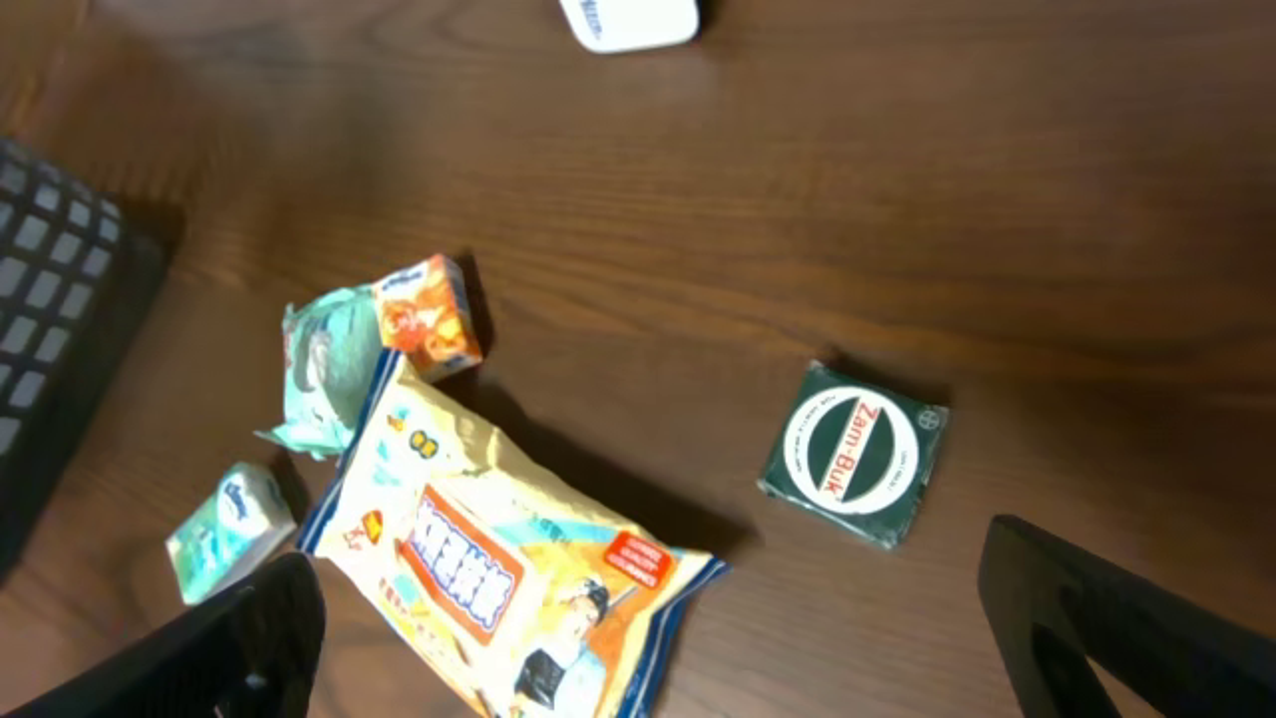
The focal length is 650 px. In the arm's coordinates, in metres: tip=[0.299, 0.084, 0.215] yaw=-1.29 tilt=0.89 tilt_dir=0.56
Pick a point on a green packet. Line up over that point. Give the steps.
Green packet: pixel (852, 455)
Where the gripper would land: (798, 626)
Gap right in the image ≈ 0.032 m
Gap up in the image ≈ 0.068 m
Image right, in the arm's axes = (cos(yaw), sin(yaw)) = (cos(-1.29), sin(-1.29)) = (0.277, -0.961)
Image up, in the arm's axes = (-sin(yaw), cos(yaw)) = (0.961, 0.277)
Move = gap right · image right + gap up · image up = 0.032 · (0.277, -0.961) + 0.068 · (0.961, 0.277) = (0.074, -0.012) m
Goal = tip + move = (0.299, 0.084) + (0.074, -0.012) = (0.373, 0.072) m
Length of the move = √(0.074² + (-0.012)²) = 0.075 m
Lined up before the move (within 0.02 m)? 0.075 ≥ 0.02, so no
